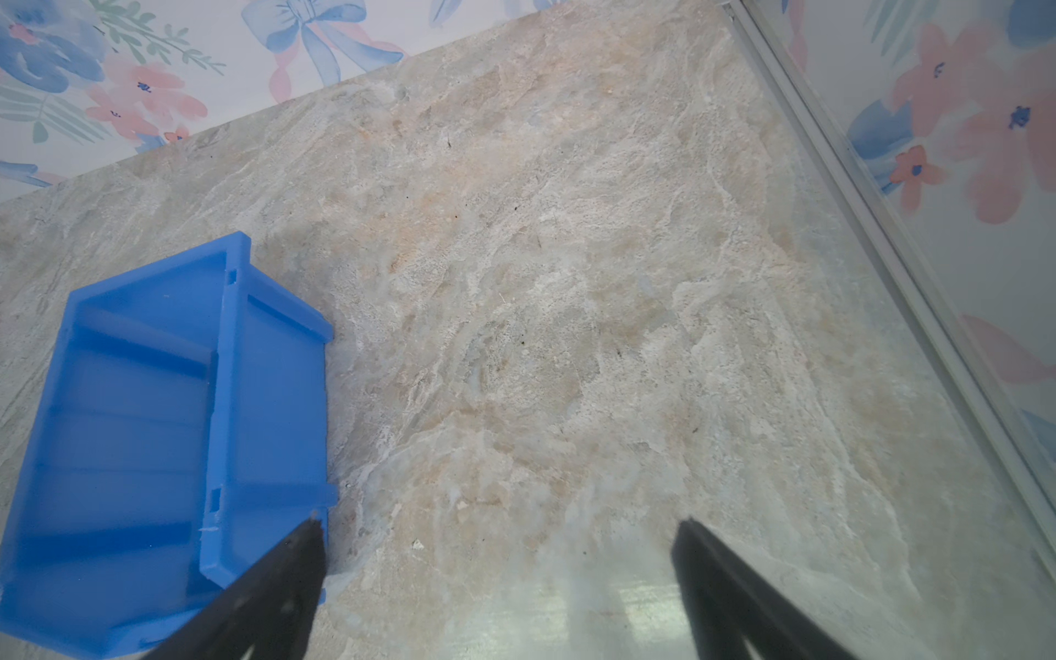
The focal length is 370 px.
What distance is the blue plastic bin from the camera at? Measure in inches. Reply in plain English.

It's about 12.9 in away.

